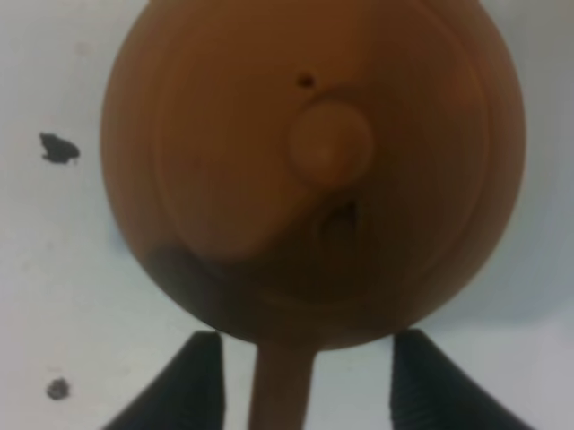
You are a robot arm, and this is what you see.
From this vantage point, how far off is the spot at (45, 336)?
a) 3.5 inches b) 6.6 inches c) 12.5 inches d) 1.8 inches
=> b) 6.6 inches
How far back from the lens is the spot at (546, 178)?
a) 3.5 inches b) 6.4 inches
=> b) 6.4 inches
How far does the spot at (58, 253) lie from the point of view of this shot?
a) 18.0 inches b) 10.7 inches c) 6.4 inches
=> c) 6.4 inches
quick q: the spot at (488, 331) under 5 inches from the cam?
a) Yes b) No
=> b) No
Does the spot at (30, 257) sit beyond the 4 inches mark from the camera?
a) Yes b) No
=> a) Yes
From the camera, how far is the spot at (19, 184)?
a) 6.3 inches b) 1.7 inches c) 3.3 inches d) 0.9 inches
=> a) 6.3 inches
